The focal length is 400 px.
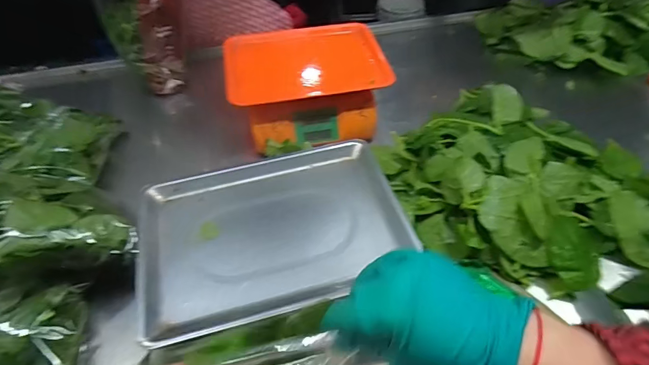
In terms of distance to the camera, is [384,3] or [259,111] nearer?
[259,111]

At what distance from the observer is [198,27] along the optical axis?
0.91m

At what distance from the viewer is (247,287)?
0.49 meters

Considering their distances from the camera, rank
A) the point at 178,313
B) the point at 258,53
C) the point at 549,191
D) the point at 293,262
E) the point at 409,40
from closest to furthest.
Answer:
the point at 178,313 → the point at 293,262 → the point at 549,191 → the point at 258,53 → the point at 409,40

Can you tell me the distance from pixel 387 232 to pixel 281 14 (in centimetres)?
70.5

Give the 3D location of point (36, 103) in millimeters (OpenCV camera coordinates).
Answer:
(-493, -135, 691)

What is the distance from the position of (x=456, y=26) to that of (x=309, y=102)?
1.765 ft

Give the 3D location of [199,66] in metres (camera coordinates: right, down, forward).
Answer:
(-0.291, -0.270, 0.937)

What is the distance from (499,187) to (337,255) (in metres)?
0.26

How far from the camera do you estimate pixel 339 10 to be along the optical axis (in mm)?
2163

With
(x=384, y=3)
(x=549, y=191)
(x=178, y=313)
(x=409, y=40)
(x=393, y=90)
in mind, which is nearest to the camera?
(x=178, y=313)

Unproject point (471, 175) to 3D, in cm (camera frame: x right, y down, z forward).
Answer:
(21.5, -1.0, 59.2)

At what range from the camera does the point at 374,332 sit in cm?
24.8

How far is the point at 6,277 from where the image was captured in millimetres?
514

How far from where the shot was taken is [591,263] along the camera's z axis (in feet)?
1.91

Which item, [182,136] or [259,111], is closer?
[259,111]

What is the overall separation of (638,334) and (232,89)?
61.9 cm

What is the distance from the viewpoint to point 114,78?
3.952 ft

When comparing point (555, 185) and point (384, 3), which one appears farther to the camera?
point (384, 3)

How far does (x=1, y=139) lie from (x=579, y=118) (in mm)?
1109

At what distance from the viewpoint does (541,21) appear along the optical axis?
912 millimetres

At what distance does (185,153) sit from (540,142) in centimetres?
70.9

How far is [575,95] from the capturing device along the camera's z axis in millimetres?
928
